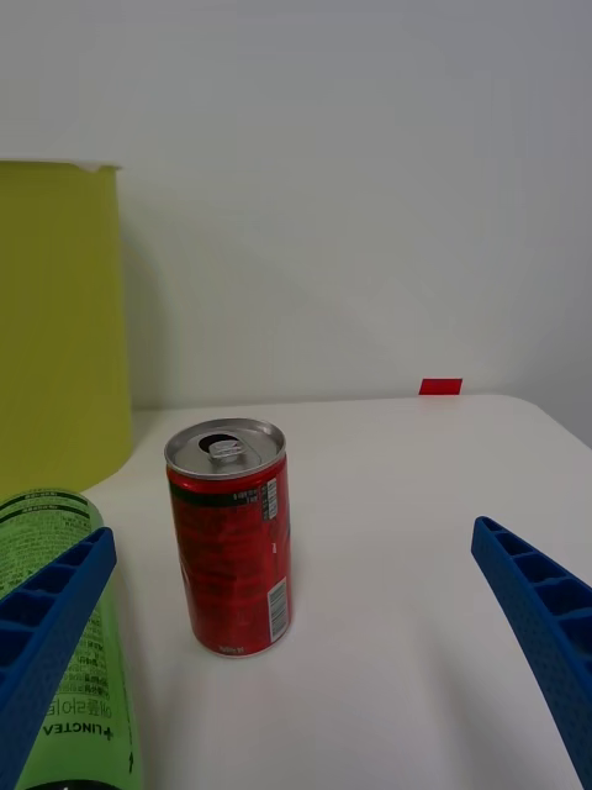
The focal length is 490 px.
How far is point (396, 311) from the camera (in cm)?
48.3
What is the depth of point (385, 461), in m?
0.40
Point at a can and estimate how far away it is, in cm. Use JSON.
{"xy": [230, 538], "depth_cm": 19.9}
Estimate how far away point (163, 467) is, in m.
0.40
